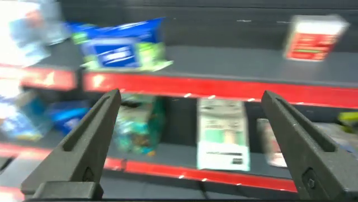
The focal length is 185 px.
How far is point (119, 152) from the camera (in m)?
0.750
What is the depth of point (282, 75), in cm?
37.0
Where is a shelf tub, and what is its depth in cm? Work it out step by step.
Pixel: (311, 38)
Edge pixels: (316, 15), (316, 61)
Size in the image = 61 − 15 = 46 px
True size ≈ 9.6 cm
Depth = focal length × true size / size in the image = 185 × 9.6 / 46 = 38.6 cm
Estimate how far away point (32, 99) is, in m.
0.720
